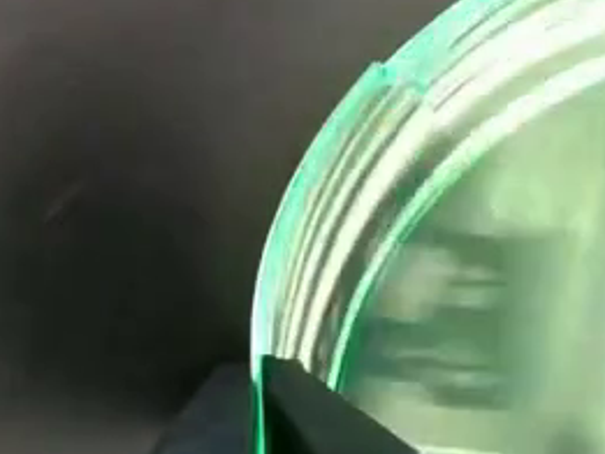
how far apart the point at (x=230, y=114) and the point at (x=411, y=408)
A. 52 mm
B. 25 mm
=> A
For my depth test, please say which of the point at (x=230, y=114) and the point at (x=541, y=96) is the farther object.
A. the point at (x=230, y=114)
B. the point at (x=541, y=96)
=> B
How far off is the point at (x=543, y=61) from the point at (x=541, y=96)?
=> 5 mm
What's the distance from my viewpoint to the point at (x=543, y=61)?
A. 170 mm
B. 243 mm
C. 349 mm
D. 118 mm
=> D
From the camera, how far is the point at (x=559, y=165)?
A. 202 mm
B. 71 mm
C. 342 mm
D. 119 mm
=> D
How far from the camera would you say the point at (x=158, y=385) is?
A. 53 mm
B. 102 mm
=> B
